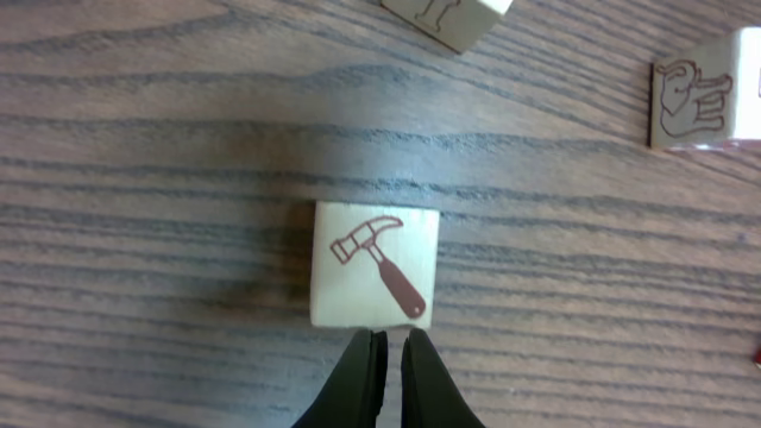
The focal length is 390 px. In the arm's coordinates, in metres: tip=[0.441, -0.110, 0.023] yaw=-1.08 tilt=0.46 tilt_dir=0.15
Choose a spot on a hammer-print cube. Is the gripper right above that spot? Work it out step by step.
Hammer-print cube: at (373, 264)
Going straight down, the gripper lands at: (363, 316)
Error right in the picture ≈ -0.001 m
Error up in the picture ≈ 0.021 m
Picture right, in the arm's axes = (cos(yaw), sin(yaw)) = (cos(-1.08), sin(-1.08)) = (0.471, -0.882)
Picture up, in the arm's axes = (-sin(yaw), cos(yaw)) = (0.882, 0.471)
Move = error right · picture right + error up · picture up = -0.001 · (0.471, -0.882) + 0.021 · (0.882, 0.471) = (0.018, 0.011) m
Target = tip + move = (0.441, -0.110) + (0.018, 0.011) = (0.459, -0.099) m
Distance to move = √(0.018² + 0.011²) = 0.021 m
Lined up (within 0.02 m)? 0.021 ≥ 0.02, so no
